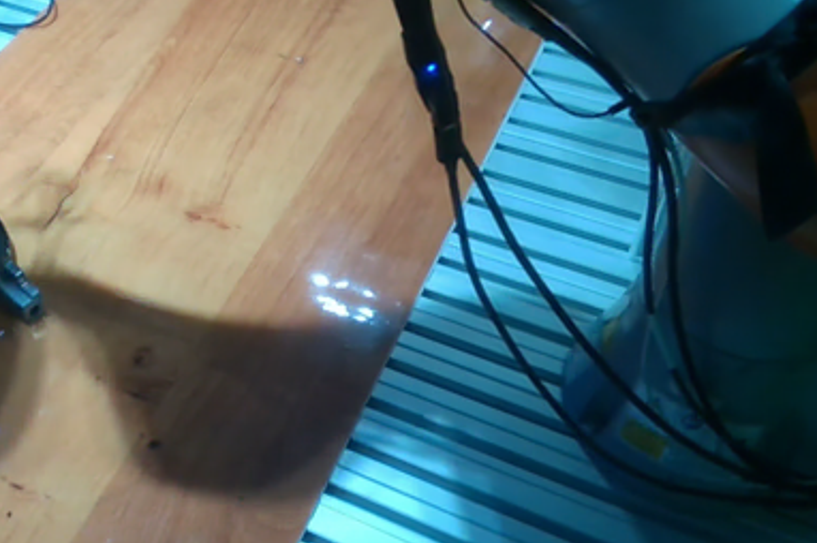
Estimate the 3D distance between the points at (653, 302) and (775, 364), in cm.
8.7
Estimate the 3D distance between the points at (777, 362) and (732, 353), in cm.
2.8
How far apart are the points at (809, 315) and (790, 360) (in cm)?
3.2
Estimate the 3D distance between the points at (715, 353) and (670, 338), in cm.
3.2
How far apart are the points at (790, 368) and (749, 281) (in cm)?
6.3
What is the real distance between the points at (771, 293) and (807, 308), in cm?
2.4
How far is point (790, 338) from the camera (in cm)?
64.8
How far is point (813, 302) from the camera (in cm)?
64.8
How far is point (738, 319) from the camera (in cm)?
65.6
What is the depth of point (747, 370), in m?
0.661
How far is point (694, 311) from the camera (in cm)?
67.1
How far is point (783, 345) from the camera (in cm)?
64.8
